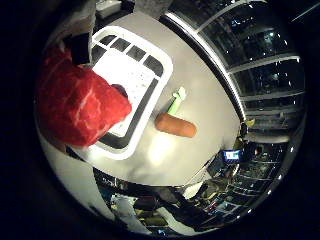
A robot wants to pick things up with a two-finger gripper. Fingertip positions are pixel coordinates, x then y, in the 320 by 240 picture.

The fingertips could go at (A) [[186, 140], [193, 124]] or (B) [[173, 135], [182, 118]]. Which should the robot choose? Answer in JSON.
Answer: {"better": "B", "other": "off_balance"}

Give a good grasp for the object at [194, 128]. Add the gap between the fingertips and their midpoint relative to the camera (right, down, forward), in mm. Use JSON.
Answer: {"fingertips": [[174, 136], [181, 117]], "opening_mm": 90, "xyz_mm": [36, 120, 327]}

